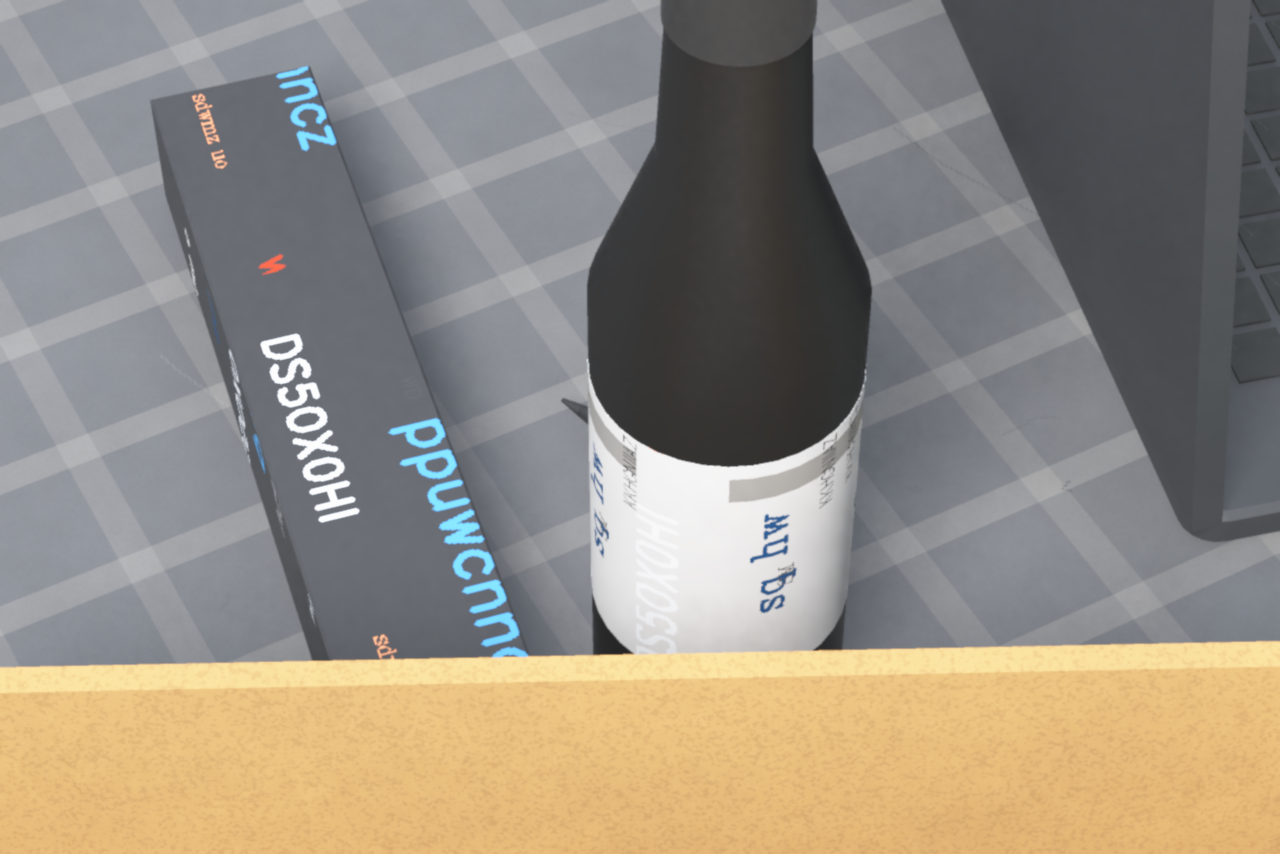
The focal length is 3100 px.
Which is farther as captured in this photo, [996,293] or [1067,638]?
[996,293]

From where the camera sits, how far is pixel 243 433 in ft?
2.614

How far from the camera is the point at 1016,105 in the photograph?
850mm

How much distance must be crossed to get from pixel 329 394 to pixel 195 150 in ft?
0.315

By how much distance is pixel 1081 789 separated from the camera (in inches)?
25.16

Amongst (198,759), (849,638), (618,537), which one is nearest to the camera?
(198,759)

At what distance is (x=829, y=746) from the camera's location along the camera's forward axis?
2.051ft

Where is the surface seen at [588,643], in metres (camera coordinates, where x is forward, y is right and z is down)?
(0.762, -0.013, 0.053)

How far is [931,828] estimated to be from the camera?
64.8 centimetres

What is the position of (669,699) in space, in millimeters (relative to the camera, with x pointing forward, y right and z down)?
(611, 6, 54)

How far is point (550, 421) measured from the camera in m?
0.810

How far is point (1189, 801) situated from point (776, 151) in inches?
6.42

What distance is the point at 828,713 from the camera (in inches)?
24.27

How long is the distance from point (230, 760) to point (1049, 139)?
1.016ft

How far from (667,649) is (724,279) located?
0.115 metres

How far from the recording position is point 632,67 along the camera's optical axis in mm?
900

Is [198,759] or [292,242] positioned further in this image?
[292,242]

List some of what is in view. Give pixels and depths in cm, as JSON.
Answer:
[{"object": "box", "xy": [327, 380], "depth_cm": 76.8}]
